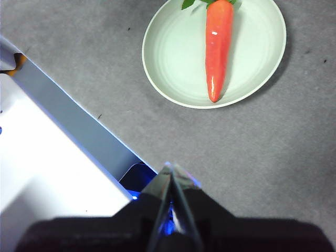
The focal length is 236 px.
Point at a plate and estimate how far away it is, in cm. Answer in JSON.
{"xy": [173, 53], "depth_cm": 37.1}
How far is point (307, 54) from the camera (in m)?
0.32
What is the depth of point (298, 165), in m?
0.29
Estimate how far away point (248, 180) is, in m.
0.30
